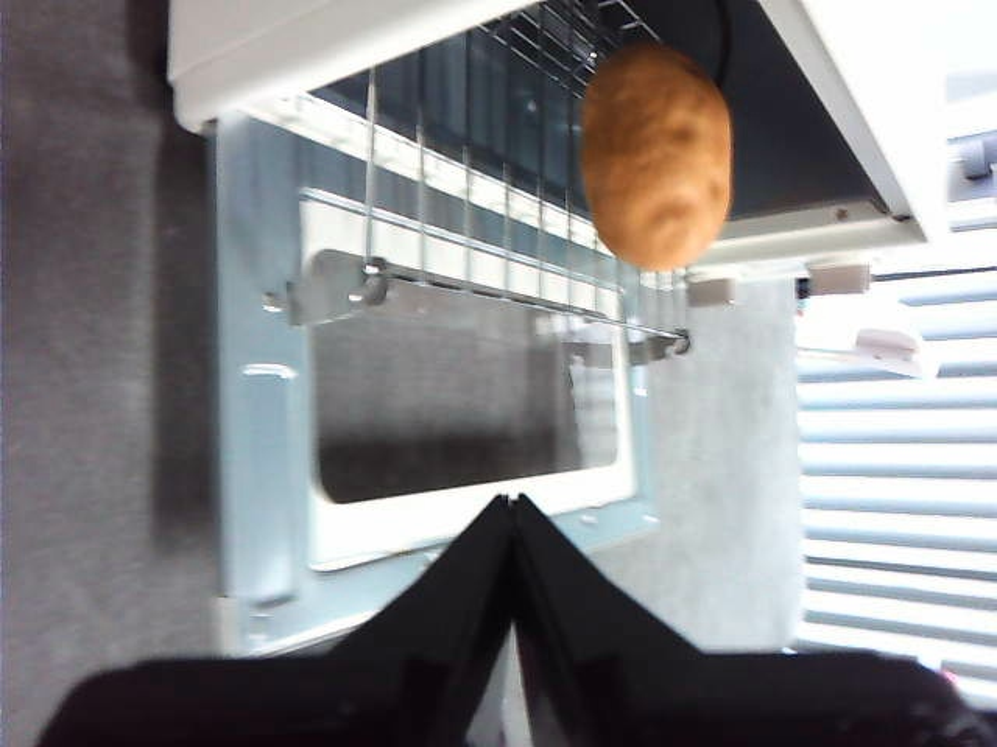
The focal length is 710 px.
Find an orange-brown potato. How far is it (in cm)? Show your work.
Position in the image: (658, 153)
Edges: (656, 39), (656, 271)
Span in pixels = 271 − 39 = 232 px
True span ≈ 9.1 cm
Depth = focal length × true span / span in pixels = 710 × 9.1 / 232 = 27.8 cm
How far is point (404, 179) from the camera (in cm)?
28.5
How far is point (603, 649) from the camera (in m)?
0.078
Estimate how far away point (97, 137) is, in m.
0.224
